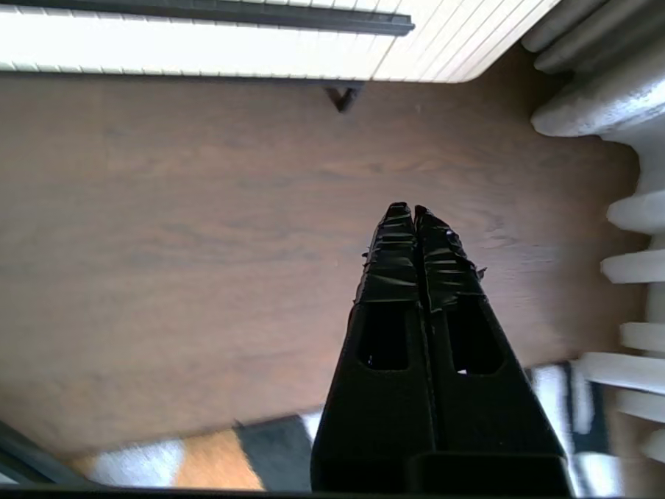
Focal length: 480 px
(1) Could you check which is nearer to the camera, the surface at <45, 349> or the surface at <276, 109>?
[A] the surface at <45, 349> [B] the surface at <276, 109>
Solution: [A] the surface at <45, 349>
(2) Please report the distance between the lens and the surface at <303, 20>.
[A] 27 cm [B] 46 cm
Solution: [B] 46 cm
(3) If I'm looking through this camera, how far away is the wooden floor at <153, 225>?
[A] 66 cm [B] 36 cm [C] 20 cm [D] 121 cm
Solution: [A] 66 cm
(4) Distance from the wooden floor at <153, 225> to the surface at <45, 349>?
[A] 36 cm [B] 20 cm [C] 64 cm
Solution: [B] 20 cm
